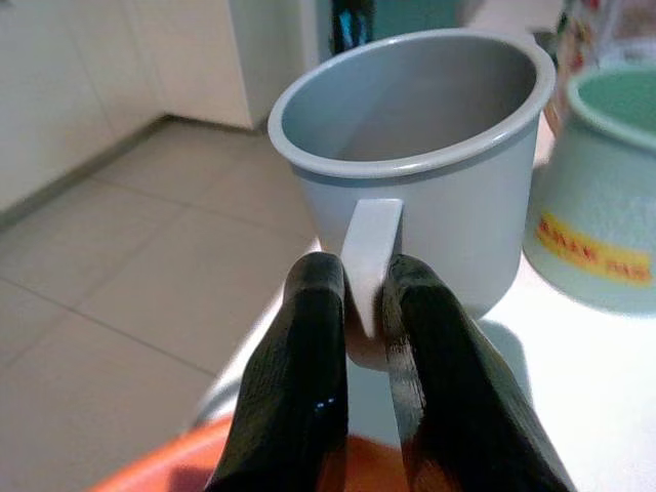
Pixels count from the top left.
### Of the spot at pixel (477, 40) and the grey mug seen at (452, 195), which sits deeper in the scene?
The spot at pixel (477, 40) is more distant.

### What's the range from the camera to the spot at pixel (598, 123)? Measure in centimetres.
Its depth is about 14.7 centimetres.

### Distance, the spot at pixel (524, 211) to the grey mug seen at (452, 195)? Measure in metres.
Around 0.047 metres, point to point.

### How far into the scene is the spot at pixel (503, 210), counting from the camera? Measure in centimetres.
Roughly 13.2 centimetres.

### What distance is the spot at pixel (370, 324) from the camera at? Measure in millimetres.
Roughly 100 millimetres from the viewpoint.

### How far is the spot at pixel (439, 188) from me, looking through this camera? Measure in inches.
4.4 inches or so.

